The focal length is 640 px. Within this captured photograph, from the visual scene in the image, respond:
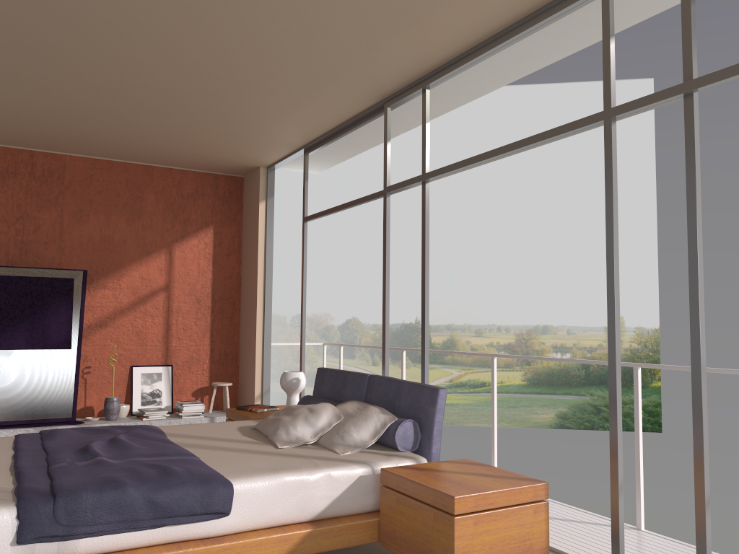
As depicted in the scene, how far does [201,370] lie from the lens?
7.63 meters

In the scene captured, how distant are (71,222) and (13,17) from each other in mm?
3435

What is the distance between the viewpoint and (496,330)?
77.1 feet

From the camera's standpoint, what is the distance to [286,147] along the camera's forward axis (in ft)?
22.1

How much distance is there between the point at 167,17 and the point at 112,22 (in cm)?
36

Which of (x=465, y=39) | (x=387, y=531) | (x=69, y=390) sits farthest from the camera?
(x=69, y=390)

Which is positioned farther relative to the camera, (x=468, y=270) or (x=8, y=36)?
(x=468, y=270)

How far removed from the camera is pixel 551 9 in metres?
3.67

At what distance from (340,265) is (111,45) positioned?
20414 mm

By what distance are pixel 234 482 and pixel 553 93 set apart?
76.8ft

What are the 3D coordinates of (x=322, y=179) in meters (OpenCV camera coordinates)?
(-1.82, -3.80, 25.05)

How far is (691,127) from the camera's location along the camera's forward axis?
9.57 feet

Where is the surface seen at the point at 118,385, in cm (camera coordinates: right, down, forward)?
(-281, 122, 716)

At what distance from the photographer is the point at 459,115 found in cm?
2434

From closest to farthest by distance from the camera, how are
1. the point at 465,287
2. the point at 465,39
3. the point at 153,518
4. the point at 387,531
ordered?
the point at 153,518 → the point at 387,531 → the point at 465,39 → the point at 465,287

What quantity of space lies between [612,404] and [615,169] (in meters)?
1.19

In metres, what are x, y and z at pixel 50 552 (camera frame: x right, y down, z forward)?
(-1.31, 1.13, 2.63)

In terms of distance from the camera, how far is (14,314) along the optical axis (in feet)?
20.7

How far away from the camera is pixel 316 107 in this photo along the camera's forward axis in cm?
548

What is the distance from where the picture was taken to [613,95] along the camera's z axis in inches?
129

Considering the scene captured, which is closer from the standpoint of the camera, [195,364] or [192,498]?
[192,498]

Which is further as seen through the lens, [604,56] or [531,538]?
[604,56]

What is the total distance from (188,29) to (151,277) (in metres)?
3.95
